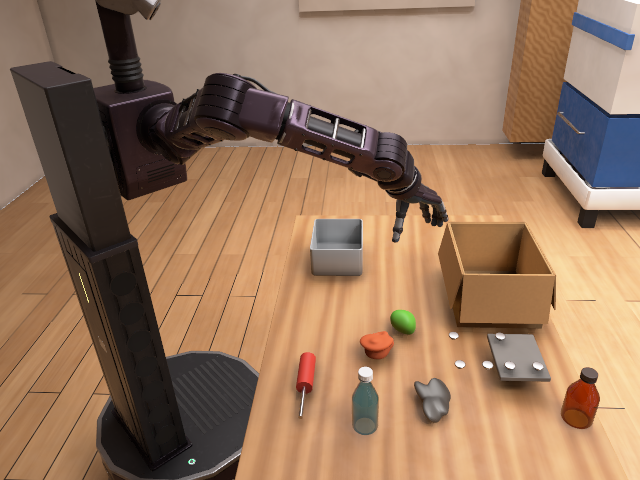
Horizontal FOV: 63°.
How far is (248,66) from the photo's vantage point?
12.912ft

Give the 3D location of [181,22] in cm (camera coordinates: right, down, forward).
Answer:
(-100.1, -157.1, 380.9)

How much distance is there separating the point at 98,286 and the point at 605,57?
2.691 meters

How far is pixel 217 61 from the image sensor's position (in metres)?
3.933

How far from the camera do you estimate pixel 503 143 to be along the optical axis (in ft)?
13.449

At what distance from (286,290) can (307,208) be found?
2018 mm

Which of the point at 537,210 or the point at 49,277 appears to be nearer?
the point at 49,277

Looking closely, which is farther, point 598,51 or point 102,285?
point 598,51

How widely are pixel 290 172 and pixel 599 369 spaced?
2.384m

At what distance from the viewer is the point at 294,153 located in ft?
13.431

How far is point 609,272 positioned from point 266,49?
8.889 ft

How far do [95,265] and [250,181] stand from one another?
259.8 cm

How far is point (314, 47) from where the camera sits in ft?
12.575

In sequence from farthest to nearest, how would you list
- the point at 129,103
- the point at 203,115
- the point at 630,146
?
1. the point at 630,146
2. the point at 129,103
3. the point at 203,115

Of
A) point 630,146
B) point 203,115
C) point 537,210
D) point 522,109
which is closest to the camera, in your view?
point 203,115

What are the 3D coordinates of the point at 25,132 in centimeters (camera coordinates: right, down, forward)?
(-205.5, -75.0, 367.9)

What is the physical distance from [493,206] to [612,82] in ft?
3.011

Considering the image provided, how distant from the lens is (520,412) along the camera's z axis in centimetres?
94.3

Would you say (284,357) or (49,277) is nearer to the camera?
(284,357)

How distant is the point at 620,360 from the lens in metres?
2.061

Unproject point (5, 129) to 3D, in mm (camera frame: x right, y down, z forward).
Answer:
(-2071, -728, 3472)

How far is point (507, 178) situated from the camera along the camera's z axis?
3.550 meters

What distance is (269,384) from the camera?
1024mm
